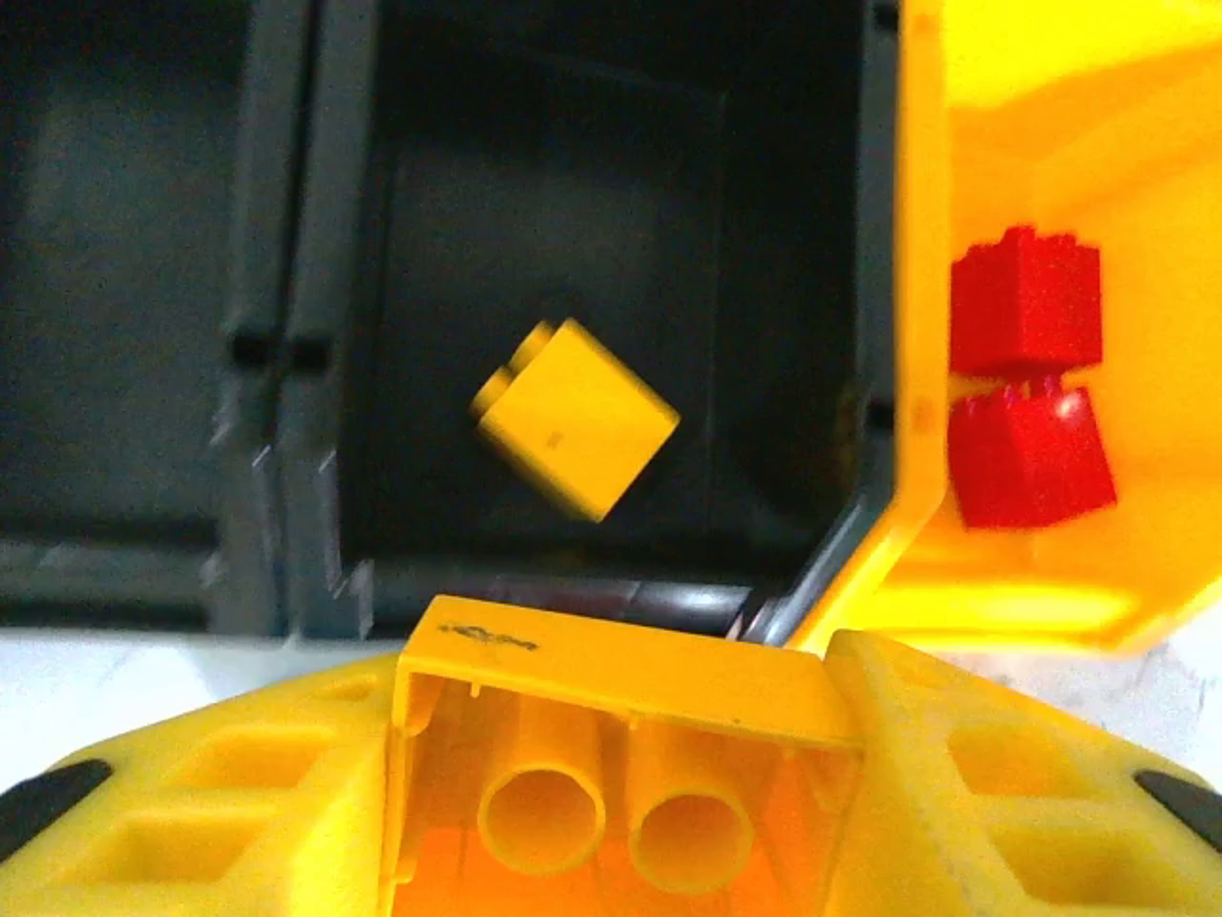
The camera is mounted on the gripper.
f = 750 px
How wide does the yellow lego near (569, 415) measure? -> roughly 4.2 cm
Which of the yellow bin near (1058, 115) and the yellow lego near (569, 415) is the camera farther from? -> the yellow bin
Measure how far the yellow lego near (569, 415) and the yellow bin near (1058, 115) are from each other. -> roughly 19.2 cm
